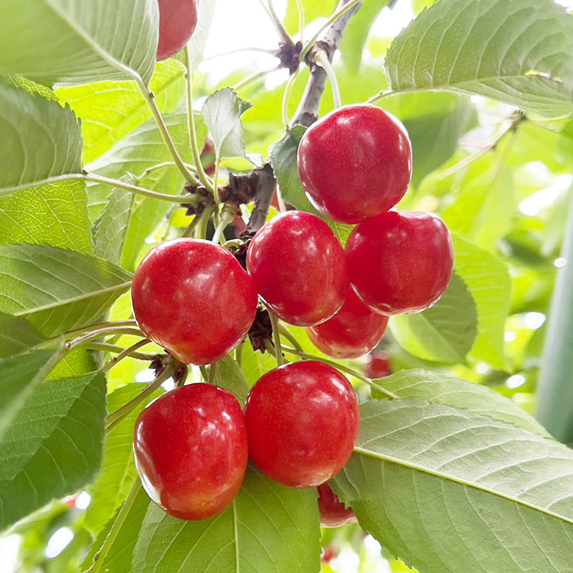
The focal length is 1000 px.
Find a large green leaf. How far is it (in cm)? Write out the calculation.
Pixel: (236, 534)
Edge pixels: (133, 552), (317, 522)
Size in the image = √((317 − 133)² + (552 − 522)²) = 186 px
Actual size ≈ 3.4 cm
Depth = focal length × actual size / size in the image = 1000 × 3.4 / 186 = 18.3 cm
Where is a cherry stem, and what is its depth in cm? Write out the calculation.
Pixel: (191, 124)
Edge pixels: (185, 49), (208, 190)
Size in the image = √((208 − 185)² + (190 − 49)²) = 143 px
Actual size ≈ 3.0 cm
Depth = focal length × actual size / size in the image = 1000 × 3.0 / 143 = 21.0 cm
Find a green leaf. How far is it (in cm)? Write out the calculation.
Pixel: (460, 396)
Edge pixels: (381, 378), (548, 434)
Size in the image = √((548 − 381)² + (434 − 378)²) = 176 px
Actual size ≈ 3.8 cm
Depth = focal length × actual size / size in the image = 1000 × 3.8 / 176 = 21.6 cm
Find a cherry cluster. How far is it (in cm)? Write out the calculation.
Pixel: (295, 295)
Edge pixels: (171, 514), (400, 124)
Size in the image = √((400 − 171)² + (514 − 124)²) = 452 px
Actual size ≈ 8.0 cm
Depth = focal length × actual size / size in the image = 1000 × 8.0 / 452 = 17.7 cm
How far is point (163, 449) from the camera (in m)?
0.168
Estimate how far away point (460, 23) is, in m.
0.192
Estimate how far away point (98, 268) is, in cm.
18.9
